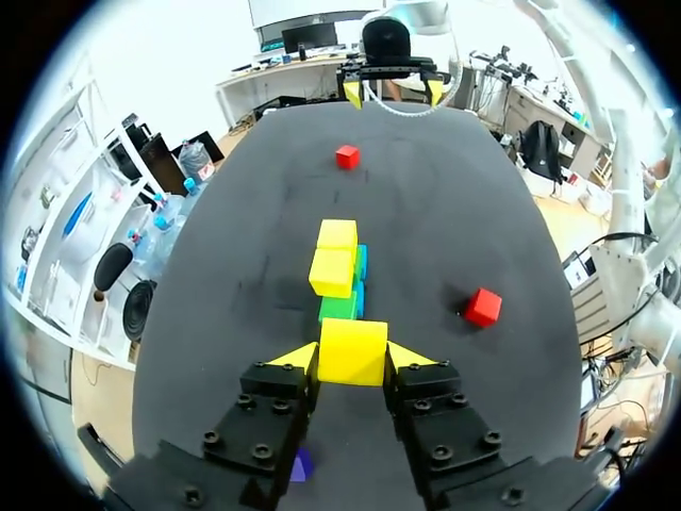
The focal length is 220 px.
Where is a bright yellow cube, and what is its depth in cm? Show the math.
Position in the image: (336, 233)
Endpoints: (318, 238), (356, 242)
Span in pixels = √((356 − 318)² + (242 − 238)²) = 38 px
Physical span ≈ 3.3 cm
Distance = focal length × physical span ÷ span in pixels = 220 × 3.3 ÷ 38 = 19.1 cm
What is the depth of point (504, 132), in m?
1.432
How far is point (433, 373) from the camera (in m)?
0.077
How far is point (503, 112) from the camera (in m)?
1.350
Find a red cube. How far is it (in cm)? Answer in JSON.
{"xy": [483, 309], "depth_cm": 20.6}
